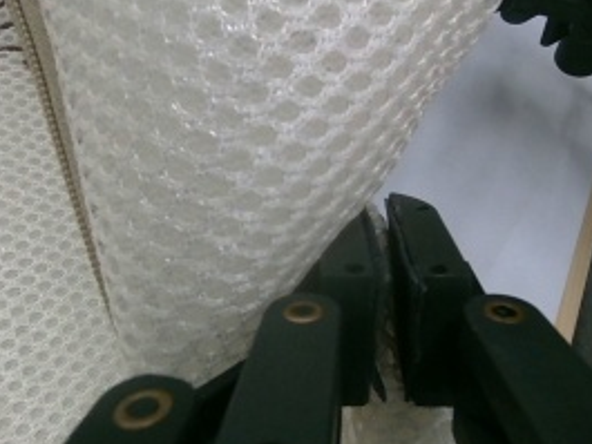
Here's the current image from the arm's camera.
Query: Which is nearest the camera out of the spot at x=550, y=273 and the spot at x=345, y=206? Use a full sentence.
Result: In this photo, of the spot at x=550, y=273 and the spot at x=345, y=206, the one closer to the camera is the spot at x=345, y=206.
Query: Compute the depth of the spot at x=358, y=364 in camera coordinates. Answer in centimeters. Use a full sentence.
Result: The camera sees the spot at x=358, y=364 at a depth of 7.9 cm.
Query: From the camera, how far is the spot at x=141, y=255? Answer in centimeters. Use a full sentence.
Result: Along the camera's viewing axis, the spot at x=141, y=255 is 8.4 cm out.
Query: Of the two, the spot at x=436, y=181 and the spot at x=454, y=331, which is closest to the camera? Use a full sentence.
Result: The spot at x=436, y=181 and the spot at x=454, y=331 differ in depth, and the closer of them is the spot at x=454, y=331.
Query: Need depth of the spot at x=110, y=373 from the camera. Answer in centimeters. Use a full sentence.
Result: The distance from the camera to the spot at x=110, y=373 is 12.4 cm.
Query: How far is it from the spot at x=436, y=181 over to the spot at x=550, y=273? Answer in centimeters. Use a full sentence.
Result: Measured in 3D, the distance from the spot at x=436, y=181 to the spot at x=550, y=273 is 6.6 cm.
